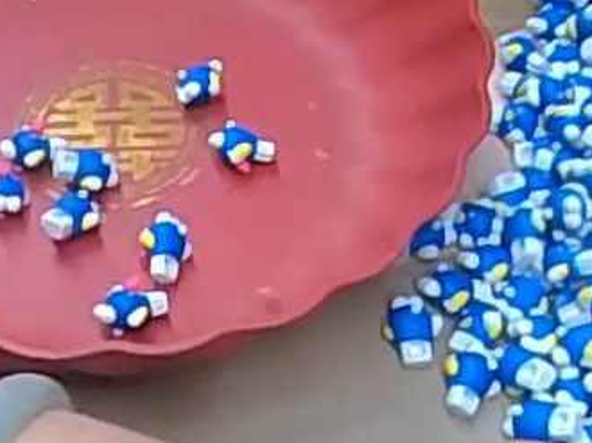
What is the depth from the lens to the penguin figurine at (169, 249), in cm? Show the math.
Opposite edges: (165, 211), (165, 288)
Real size across the view ≈ 2.5 cm
Apparent size = 288 − 211 = 77 px
Focal length ≈ 1130 px
Distance from the camera = focal length × real size / apparent size = 1130 × 2.5 / 77 = 36.7 cm
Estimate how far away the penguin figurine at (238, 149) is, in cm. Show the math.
Opposite edges: (210, 133), (271, 165)
Real size across the view ≈ 2.4 cm
Apparent size = √((271 − 210)² + (165 − 133)²) = 69 px
Distance from the camera = focal length × real size / apparent size = 1130 × 2.4 / 69 = 39.3 cm
